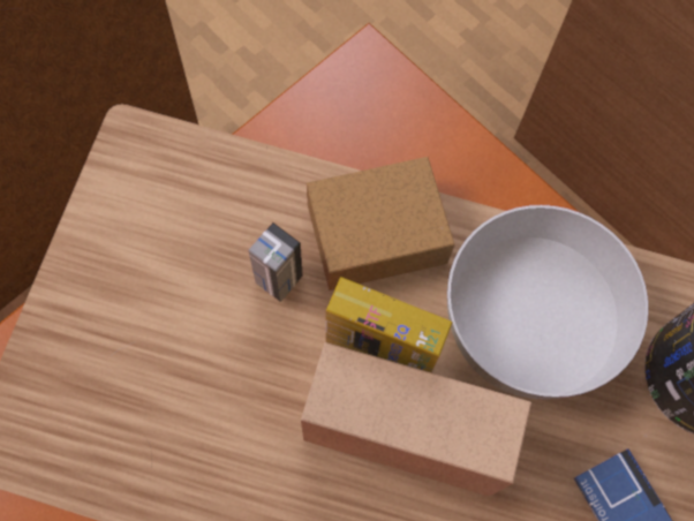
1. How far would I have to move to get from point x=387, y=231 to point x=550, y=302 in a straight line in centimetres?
~10.8 centimetres
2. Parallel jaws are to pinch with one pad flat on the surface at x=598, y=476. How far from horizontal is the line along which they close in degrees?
~90 degrees
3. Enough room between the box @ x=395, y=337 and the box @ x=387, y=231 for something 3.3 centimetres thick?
no
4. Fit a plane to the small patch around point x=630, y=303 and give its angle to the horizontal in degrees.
~80 degrees
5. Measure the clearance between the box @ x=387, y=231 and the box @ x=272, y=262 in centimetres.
~1.3 centimetres
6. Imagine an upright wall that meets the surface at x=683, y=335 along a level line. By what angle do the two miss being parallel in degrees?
~0 degrees
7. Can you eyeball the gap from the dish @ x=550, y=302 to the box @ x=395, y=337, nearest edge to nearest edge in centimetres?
~1.1 centimetres
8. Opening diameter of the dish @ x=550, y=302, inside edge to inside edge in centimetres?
~10.9 centimetres
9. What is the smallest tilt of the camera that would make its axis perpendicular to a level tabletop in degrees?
~20 degrees
